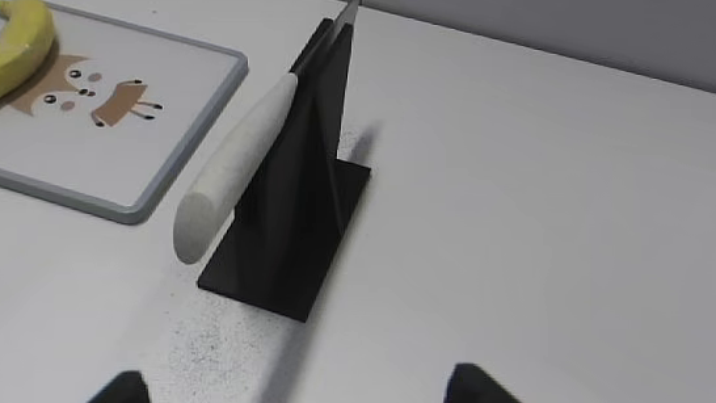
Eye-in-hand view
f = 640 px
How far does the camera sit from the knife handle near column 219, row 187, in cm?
Roughly 27.4 centimeters
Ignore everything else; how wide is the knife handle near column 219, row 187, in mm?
Roughly 21 millimeters
